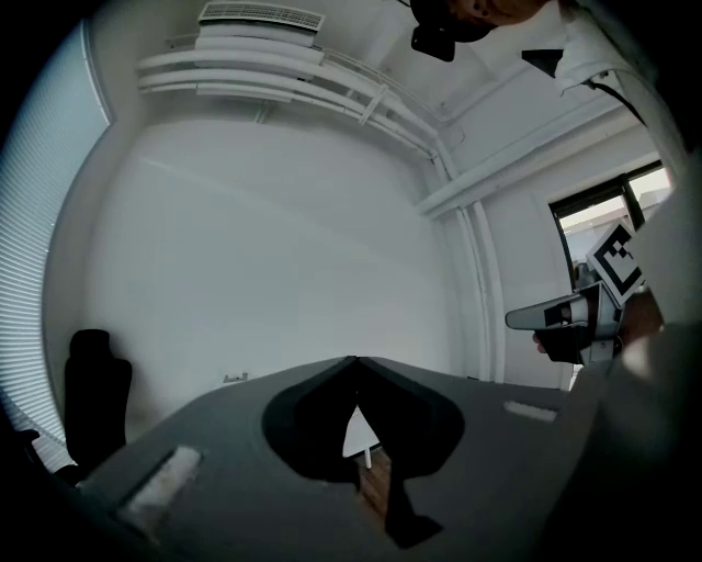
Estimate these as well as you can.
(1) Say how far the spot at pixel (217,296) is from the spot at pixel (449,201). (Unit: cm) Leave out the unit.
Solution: 193.6
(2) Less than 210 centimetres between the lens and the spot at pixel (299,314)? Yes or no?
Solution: yes
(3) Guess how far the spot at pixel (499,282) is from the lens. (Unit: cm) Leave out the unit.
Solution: 114.9
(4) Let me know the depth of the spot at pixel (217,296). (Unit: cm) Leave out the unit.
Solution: 68.5
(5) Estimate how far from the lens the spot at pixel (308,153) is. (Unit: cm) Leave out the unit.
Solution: 110.4
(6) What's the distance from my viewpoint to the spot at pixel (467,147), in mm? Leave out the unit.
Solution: 1318
